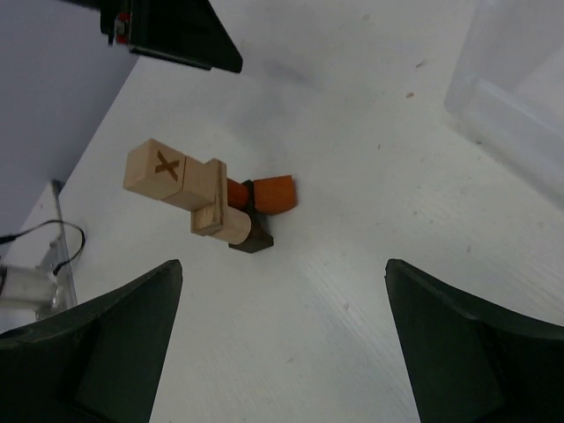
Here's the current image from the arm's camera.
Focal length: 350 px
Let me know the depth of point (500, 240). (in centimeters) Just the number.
20.9
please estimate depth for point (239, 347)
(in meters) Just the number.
0.310
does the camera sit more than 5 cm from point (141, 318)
Yes
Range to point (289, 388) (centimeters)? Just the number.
26.8
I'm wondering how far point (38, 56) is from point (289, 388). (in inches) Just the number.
27.6
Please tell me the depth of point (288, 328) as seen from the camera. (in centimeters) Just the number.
28.5
